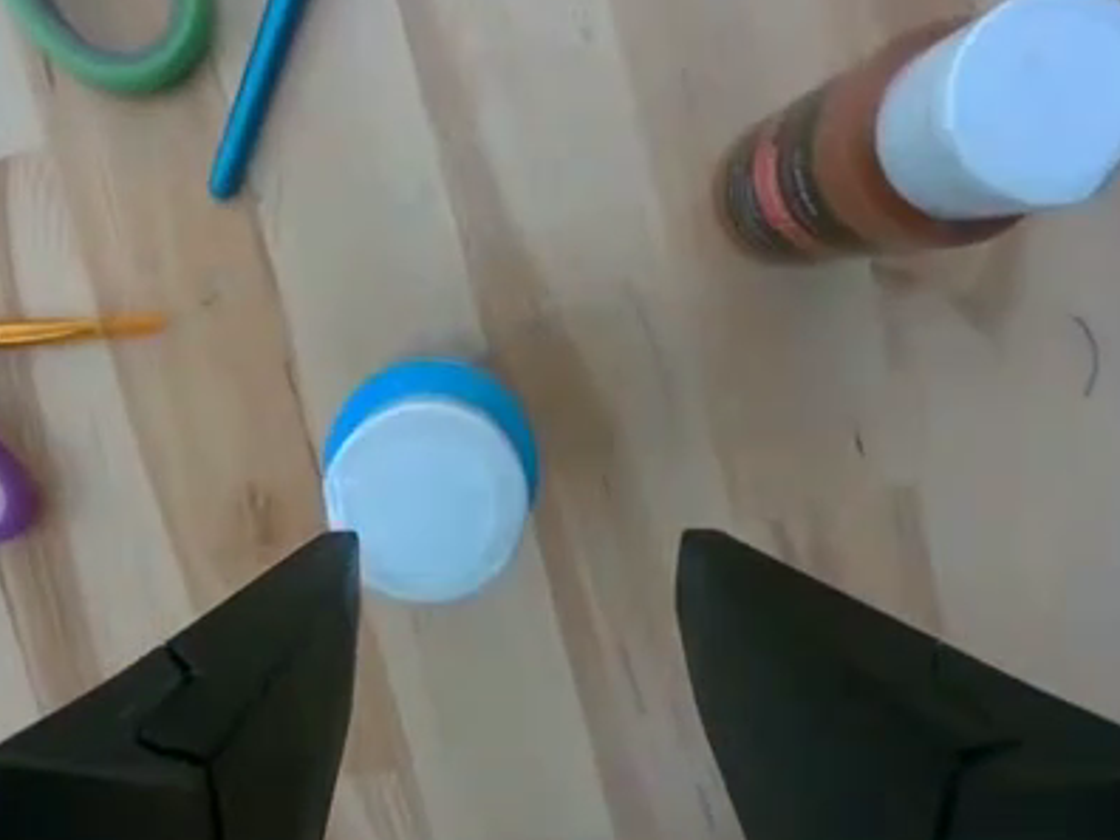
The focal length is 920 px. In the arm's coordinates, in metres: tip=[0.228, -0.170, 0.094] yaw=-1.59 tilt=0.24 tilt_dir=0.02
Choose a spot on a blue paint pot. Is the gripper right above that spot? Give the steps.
Blue paint pot: at (428, 442)
Going straight down, the gripper lands at: (519, 545)
Gap right in the picture ≈ -0.012 m
Gap up in the picture ≈ 0.013 m
Picture right, in the arm's axes = (cos(yaw), sin(yaw)) = (cos(-1.59), sin(-1.59)) = (-0.019, -1.000)
Picture up, in the arm's axes = (-sin(yaw), cos(yaw)) = (1.000, -0.019)
Move = gap right × picture right + gap up × picture up = -0.012 × (-0.019, -1.000) + 0.013 × (1.000, -0.019) = (0.013, 0.012) m
New position = tip + move = (0.228, -0.170) + (0.013, 0.012) = (0.241, -0.158) m
Distance to move = √(0.013² + 0.012²) = 0.018 m
Lined up (within 0.02 m)? 0.018 < 0.02, so yes
